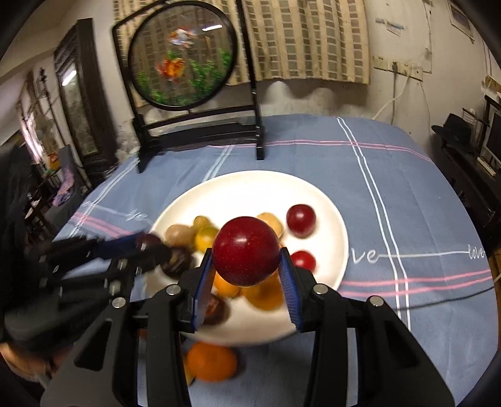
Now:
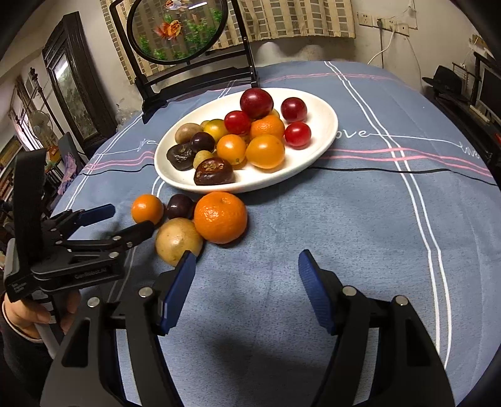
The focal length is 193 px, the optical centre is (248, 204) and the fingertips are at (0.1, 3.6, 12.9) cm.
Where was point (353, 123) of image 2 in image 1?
[363, 236]
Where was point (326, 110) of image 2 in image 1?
[337, 222]
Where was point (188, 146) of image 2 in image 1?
[179, 254]
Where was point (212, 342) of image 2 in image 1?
out of view
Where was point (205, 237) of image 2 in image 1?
[197, 376]
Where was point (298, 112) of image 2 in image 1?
[306, 226]
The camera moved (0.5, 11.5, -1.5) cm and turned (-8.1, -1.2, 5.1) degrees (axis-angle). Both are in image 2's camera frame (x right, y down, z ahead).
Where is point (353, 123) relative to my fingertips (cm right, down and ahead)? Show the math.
Match in image 1: (363, 236)
Lens distortion: too large to triangulate
Estimated depth ≈ 23.2 cm
Right of the camera ≈ 15.2 cm
Down from the camera ≈ -11.7 cm
Offset = (right, down, depth) - fingertips = (15.2, -11.7, 23.2) - (0.1, 3.6, 12.9) = (15.1, -15.3, 10.3) cm
Is that point where the fingertips would close? no
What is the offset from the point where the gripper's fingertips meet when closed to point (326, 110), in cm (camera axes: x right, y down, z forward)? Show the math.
Match in image 1: (337, 222)
Lens distortion: too large to triangulate
Estimated depth ≈ 22.6 cm
Right of the camera ≈ 10.8 cm
Down from the camera ≈ -13.0 cm
Offset = (right, down, depth) - fingertips = (10.8, -13.0, 22.6) - (0.1, 3.6, 12.9) = (10.7, -16.6, 9.7) cm
Is that point where the fingertips would close? no
